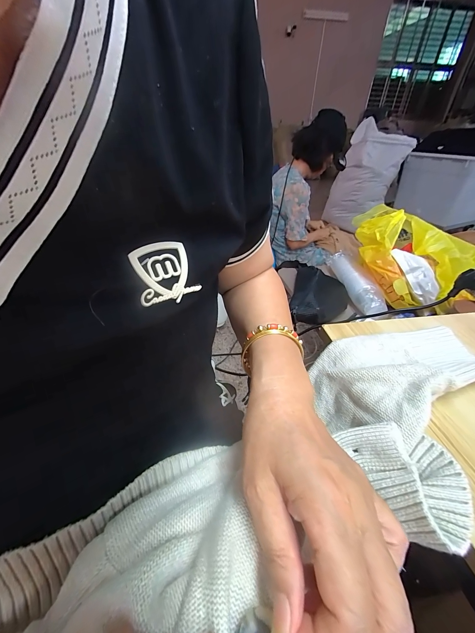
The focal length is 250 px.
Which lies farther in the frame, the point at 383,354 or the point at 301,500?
the point at 383,354

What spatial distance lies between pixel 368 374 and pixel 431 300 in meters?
0.458

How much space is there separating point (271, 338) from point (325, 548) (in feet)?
0.469

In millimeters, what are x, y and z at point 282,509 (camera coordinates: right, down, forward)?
(25, 105, 139)

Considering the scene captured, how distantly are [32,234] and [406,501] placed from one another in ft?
0.889

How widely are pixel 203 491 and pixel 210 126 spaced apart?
259 mm

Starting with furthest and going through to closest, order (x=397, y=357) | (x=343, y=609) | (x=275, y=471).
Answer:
(x=397, y=357) → (x=275, y=471) → (x=343, y=609)

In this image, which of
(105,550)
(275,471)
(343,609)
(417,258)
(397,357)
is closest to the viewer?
(343,609)

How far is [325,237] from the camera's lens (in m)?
1.429

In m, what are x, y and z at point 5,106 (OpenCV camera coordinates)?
(-0.081, -0.073, 0.088)

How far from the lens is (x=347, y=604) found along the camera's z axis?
0.341 ft

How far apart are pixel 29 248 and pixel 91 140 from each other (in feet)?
0.180

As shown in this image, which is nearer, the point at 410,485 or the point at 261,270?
the point at 410,485

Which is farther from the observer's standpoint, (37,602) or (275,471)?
(37,602)

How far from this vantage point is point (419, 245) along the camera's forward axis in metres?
0.608

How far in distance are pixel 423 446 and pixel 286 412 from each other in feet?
0.409

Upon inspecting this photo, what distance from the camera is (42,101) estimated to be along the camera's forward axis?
0.303 ft

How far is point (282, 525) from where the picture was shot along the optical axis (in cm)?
13.5

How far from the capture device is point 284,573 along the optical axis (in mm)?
126

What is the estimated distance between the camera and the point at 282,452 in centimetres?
14.3

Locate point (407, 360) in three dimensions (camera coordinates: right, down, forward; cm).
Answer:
(18.4, 4.7, 27.5)

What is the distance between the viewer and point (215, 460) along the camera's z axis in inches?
9.41

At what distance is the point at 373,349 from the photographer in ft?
0.937
